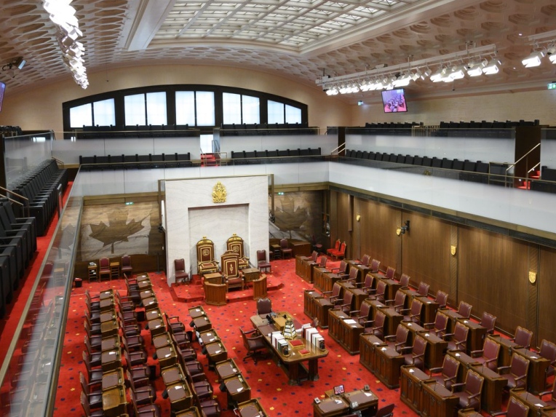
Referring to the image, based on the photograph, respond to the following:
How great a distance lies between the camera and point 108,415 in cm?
920

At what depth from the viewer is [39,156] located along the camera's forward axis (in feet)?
55.7

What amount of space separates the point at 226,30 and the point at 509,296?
14954mm

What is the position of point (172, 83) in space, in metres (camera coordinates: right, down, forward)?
(-5.57, -6.60, 27.95)

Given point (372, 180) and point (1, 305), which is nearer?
point (1, 305)

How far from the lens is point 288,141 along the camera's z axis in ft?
82.3

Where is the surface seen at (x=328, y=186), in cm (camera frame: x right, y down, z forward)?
(225, -97, 2316)

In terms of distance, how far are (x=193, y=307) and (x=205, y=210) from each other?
4.86 metres

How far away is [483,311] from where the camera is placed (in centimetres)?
1490

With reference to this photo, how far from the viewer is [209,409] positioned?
387 inches

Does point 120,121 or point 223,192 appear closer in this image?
point 223,192

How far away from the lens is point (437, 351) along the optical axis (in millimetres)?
11656

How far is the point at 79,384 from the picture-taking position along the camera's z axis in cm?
1198

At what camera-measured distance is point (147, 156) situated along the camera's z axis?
76.2 feet

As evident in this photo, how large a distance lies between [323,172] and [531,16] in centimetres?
1103

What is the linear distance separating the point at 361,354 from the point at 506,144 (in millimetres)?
7644

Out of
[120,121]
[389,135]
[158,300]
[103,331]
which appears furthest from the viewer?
[120,121]

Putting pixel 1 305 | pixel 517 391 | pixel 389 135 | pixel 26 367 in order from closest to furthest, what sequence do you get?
pixel 26 367
pixel 1 305
pixel 517 391
pixel 389 135

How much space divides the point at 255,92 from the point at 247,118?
1540 millimetres

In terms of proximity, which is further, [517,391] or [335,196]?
[335,196]

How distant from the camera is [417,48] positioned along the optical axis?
62.5 feet

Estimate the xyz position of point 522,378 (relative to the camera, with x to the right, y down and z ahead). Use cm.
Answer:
(491, 340, 1032)

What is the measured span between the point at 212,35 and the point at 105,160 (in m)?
6.95
